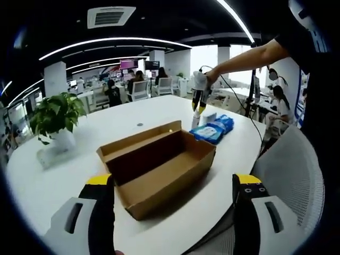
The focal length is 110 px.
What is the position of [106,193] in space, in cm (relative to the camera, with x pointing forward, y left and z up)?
(6.6, 5.4, -5.3)

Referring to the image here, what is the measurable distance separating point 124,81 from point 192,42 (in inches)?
168.09

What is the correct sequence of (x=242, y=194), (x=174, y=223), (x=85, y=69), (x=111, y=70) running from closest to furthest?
(x=242, y=194)
(x=174, y=223)
(x=85, y=69)
(x=111, y=70)

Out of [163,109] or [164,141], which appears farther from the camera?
[163,109]

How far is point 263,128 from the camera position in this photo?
0.60m

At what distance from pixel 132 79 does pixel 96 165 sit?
2.55 meters

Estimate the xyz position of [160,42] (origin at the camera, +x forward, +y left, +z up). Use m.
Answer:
(4.723, 0.704, 4.492)

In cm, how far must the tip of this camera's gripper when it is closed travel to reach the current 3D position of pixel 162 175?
23.3

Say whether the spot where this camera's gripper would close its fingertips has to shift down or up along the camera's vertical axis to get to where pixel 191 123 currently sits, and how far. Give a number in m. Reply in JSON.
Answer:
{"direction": "up", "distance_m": 0.073}

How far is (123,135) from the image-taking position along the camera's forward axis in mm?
543

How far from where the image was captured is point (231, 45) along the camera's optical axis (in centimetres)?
360.0

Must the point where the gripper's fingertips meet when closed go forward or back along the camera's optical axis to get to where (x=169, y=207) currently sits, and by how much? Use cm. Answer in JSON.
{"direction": "forward", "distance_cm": 11.0}

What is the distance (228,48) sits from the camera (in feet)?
12.23

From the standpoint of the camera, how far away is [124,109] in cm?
93.2

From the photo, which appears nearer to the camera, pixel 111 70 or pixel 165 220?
pixel 165 220

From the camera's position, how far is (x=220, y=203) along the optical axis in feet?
0.77

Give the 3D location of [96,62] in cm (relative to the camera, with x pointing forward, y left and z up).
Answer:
(436.2, 430.7, 356.7)

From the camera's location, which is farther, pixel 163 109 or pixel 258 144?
pixel 163 109

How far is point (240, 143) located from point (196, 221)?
413mm

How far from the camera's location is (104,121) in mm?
694

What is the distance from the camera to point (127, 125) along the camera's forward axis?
2.125 feet

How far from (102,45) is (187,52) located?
4447 mm

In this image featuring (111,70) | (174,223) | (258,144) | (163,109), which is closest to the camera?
(174,223)

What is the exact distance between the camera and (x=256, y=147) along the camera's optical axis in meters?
0.43

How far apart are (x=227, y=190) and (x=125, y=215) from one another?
294 mm

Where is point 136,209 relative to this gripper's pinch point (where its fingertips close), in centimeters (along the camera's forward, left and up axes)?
(4.1, 7.1, -11.3)

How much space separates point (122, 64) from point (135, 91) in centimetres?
115.8
